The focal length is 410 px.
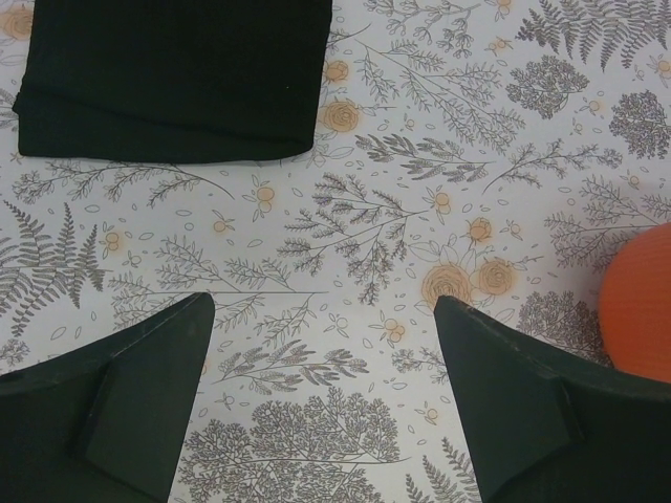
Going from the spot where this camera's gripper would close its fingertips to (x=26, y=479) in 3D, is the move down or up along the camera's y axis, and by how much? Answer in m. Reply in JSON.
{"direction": "down", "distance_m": 0.017}

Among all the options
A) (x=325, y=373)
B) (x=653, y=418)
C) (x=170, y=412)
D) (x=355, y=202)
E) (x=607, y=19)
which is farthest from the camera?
(x=607, y=19)

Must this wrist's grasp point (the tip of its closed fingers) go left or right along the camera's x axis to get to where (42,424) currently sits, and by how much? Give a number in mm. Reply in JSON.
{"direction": "left", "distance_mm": 42}

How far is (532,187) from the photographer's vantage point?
33.5cm

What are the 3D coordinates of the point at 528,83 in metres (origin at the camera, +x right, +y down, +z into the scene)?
(0.172, -0.147, 0.348)

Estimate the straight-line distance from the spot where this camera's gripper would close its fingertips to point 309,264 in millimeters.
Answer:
162

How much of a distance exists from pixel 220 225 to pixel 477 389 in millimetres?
240

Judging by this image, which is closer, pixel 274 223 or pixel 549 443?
pixel 549 443

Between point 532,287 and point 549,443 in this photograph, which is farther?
point 532,287

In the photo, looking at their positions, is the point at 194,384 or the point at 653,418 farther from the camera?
the point at 194,384

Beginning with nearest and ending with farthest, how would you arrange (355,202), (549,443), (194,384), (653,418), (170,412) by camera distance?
1. (653,418)
2. (549,443)
3. (170,412)
4. (194,384)
5. (355,202)

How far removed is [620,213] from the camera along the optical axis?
338 mm

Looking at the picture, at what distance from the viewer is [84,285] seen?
0.969 ft

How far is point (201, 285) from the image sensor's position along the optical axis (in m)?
0.30

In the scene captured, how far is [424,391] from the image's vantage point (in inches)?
11.98

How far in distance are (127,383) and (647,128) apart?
43.7 cm

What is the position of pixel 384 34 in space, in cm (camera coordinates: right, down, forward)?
(4.8, -18.6, 34.3)

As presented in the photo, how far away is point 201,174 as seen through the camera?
0.31 metres

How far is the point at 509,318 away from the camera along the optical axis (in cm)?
31.7

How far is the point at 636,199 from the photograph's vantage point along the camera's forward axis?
0.34 meters

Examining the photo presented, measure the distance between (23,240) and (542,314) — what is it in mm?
395

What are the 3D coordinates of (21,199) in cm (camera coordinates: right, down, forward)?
(-22.6, -4.1, 30.0)

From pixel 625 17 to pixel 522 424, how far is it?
0.44 meters

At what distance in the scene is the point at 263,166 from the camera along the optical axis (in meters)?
0.32

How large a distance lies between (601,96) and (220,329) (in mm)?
372

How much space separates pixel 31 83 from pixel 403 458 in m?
0.38

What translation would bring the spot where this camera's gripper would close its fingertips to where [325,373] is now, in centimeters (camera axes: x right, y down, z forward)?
(0.0, 6.8, 15.1)
